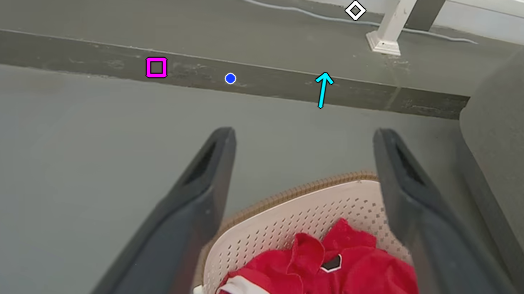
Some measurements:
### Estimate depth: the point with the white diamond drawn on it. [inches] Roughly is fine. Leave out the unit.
36

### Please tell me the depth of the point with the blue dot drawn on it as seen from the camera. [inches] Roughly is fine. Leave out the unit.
27

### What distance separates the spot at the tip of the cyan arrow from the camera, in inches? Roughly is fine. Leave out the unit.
27

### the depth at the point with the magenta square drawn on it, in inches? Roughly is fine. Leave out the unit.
26

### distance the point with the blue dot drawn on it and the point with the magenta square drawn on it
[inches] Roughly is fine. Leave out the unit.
5

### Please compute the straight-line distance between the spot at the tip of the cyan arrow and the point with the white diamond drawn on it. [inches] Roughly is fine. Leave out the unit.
13

